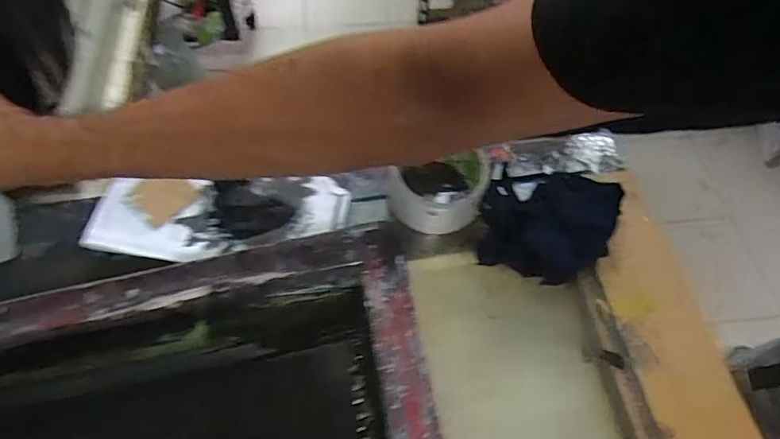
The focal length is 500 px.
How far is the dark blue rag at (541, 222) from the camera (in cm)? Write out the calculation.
Edges: (481, 213), (620, 213)
Real size ≈ 12.6 cm
Size in pixels = 620 - 481 = 139 px
Depth = focal length * real size / size in pixels = 500 * 12.6 / 139 = 45.3 cm
